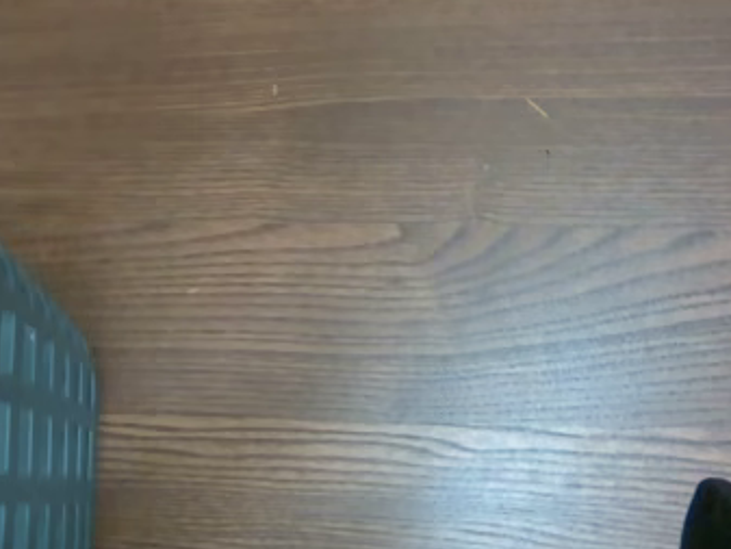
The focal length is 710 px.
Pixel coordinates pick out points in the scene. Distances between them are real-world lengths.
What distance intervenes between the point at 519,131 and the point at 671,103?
0.10 m

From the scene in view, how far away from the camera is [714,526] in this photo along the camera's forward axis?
88mm

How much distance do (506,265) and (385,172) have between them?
9.6 centimetres

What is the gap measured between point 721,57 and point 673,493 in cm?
28.0

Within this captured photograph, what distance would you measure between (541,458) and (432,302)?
0.11m

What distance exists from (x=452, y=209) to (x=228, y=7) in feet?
0.72

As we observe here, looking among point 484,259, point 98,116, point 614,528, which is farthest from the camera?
point 98,116

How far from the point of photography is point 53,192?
45.4 centimetres

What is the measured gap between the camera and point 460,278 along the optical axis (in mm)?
435

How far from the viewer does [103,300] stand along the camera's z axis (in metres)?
0.43

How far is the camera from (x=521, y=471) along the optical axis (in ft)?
1.32

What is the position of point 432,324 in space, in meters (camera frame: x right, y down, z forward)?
(0.039, 0.030, 0.427)

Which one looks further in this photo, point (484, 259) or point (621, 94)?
point (621, 94)

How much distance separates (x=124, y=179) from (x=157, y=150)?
0.095 ft

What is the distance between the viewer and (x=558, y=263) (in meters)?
0.44

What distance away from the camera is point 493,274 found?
43.6 centimetres

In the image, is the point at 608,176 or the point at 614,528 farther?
the point at 608,176

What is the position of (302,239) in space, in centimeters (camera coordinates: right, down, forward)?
(-4.1, -2.2, 44.3)

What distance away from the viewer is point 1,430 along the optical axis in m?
0.26

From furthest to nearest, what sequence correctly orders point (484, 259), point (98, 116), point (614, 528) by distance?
point (98, 116) → point (484, 259) → point (614, 528)

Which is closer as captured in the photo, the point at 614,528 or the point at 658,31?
the point at 614,528

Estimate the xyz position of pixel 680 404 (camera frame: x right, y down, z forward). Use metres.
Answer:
(0.175, 0.073, 0.412)

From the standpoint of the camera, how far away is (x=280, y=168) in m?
0.46
